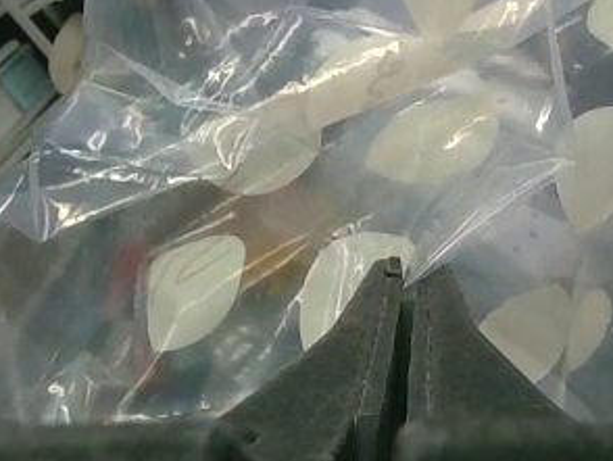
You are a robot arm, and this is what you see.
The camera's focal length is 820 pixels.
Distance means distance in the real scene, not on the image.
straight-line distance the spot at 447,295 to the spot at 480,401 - 0.039 m
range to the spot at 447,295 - 0.119 m
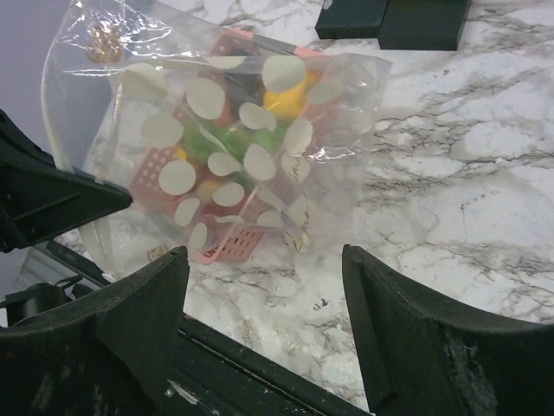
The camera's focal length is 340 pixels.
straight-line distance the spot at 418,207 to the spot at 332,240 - 0.111 m
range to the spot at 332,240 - 0.436 m
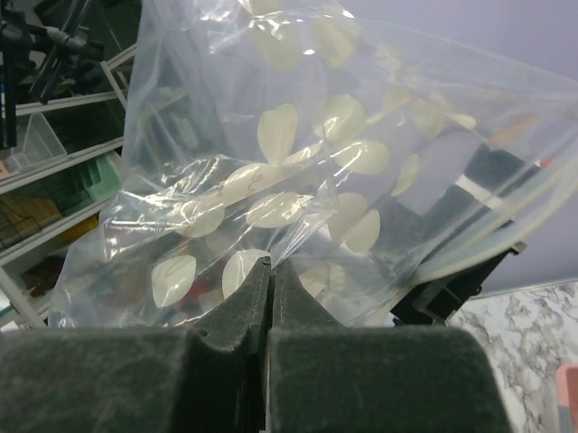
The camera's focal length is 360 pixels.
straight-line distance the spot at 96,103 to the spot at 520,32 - 2.252 m
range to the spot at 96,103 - 2.141 m
